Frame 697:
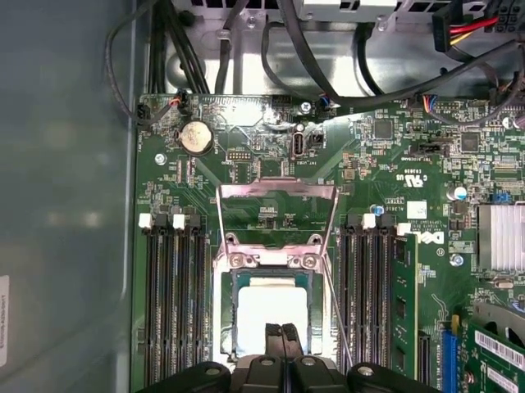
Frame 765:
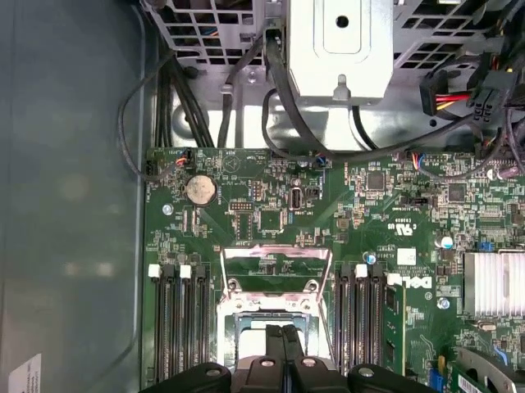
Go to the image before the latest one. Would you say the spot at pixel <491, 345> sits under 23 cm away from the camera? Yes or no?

Yes

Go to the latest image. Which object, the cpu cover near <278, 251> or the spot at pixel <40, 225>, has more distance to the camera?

The cpu cover near <278, 251>

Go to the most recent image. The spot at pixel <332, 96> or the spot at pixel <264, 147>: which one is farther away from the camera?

The spot at pixel <264, 147>

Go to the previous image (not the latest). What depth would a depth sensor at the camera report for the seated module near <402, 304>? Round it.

19 cm

